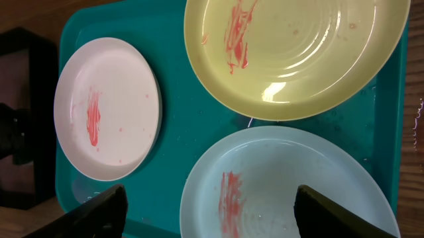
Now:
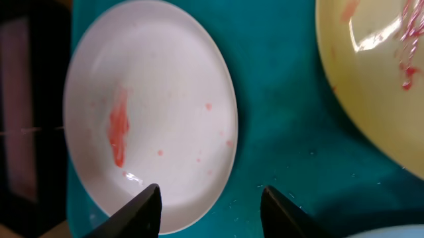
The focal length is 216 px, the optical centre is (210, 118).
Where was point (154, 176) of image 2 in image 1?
[118, 146]
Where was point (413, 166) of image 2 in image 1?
[230, 106]
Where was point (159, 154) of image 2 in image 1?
[120, 131]
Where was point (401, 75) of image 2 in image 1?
[229, 67]
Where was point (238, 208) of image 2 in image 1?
[168, 154]
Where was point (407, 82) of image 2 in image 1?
[231, 70]
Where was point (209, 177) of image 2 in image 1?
[150, 138]
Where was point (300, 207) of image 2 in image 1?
[199, 145]
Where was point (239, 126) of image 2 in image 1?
[164, 105]
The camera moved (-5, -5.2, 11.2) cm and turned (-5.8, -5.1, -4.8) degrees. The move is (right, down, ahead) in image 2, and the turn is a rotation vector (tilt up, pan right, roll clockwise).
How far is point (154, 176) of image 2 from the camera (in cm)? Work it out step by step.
In image 1: (118, 146)
Lens distortion: small
Without the rotation = (118, 146) rotated by (5.8, 5.1, 4.8) degrees = (139, 117)
Shift in y = 117 − 176 = -59 px
Pixels from centre = 117 − 118 = -1 px
Depth = (focal length × move down − pixels from centre × move ahead) ÷ shift = (216 × (-5.2) − (-1) × 11.2) ÷ (-59) = (-1123.2 − (-11.2)) ÷ (-59) = -1112 ÷ (-59) = 18.8 cm
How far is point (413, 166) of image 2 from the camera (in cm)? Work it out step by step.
In image 1: (230, 106)
Lens distortion: small
Without the rotation = (230, 106) rotated by (5.8, 5.1, 4.8) degrees = (252, 86)
Shift in x = 252 − 413 = -161 px
Pixels from centre = 252 − 210 = 42 px
Depth = (focal length × move right − pixels from centre × move ahead) ÷ shift = (216 × (-5) − 42 × 11.2) ÷ (-161) = (-1080 − 470.4) ÷ (-161) = -1550.4 ÷ (-161) = 9.6 cm
